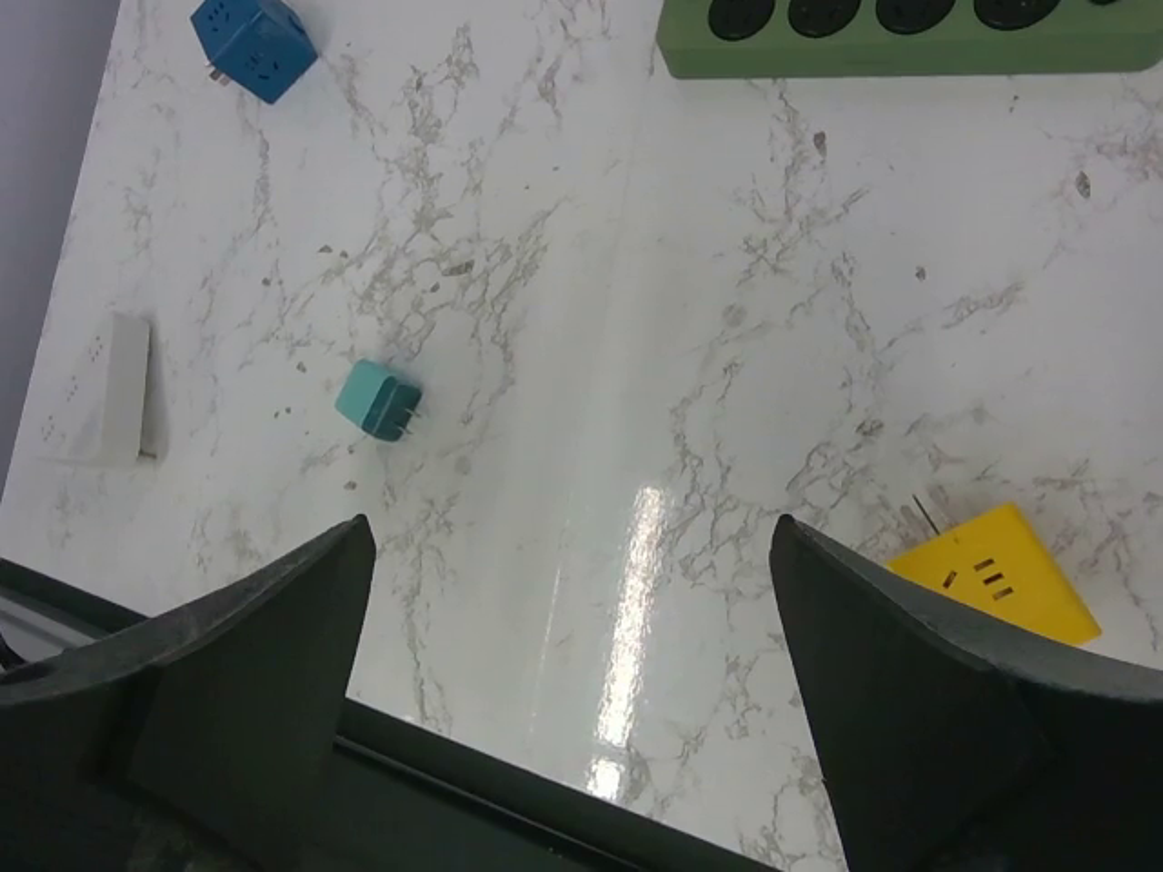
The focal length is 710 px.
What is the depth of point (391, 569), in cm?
47.4
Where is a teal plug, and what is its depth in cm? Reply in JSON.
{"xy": [377, 400], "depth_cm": 46.3}
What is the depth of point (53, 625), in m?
0.610
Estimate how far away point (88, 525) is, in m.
0.611
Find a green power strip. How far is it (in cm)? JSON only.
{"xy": [709, 37], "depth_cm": 39.9}
